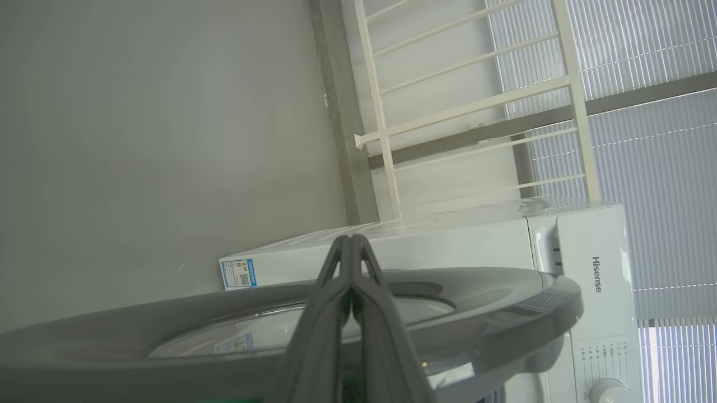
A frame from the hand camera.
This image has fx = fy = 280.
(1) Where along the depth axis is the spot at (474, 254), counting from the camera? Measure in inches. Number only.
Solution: 16.9
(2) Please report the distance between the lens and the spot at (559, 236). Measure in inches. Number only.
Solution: 15.7
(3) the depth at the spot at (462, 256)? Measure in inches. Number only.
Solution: 17.1
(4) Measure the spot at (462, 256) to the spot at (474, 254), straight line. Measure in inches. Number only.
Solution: 0.7
